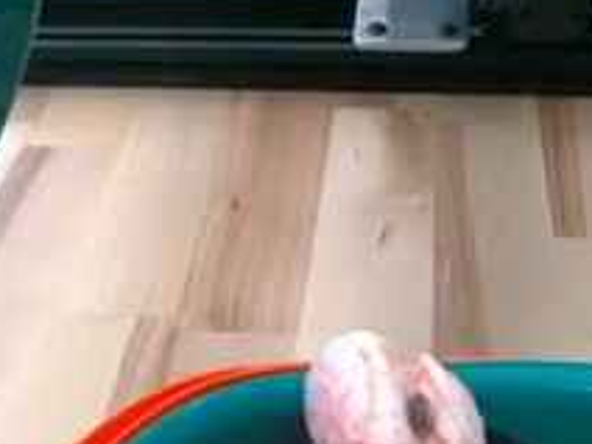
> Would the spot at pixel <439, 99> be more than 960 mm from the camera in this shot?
Nope
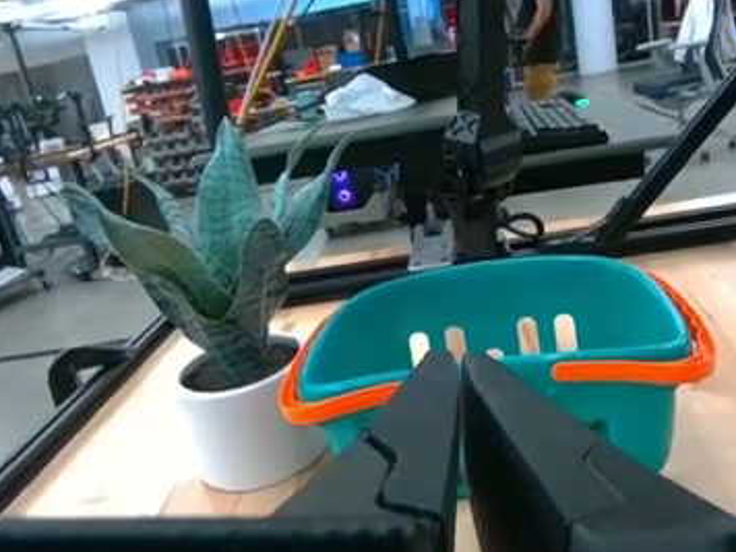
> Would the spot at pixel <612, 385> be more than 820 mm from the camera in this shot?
Nope
